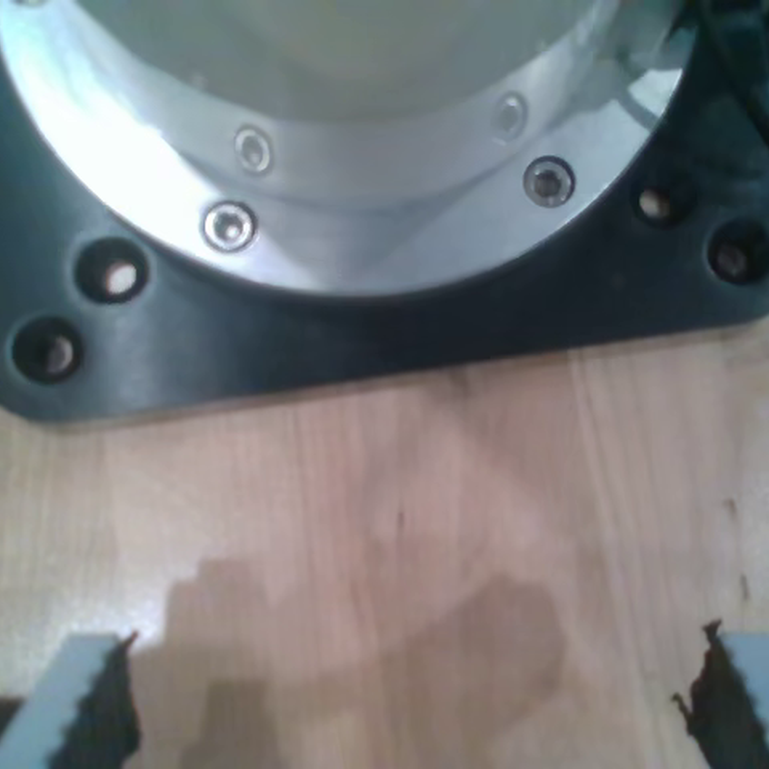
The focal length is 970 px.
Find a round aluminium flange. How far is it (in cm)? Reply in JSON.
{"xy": [374, 178], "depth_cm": 11.7}
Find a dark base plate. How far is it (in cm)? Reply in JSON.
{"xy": [407, 345], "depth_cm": 16.1}
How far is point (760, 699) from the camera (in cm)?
11.0
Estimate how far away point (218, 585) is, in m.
0.173
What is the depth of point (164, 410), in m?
0.175
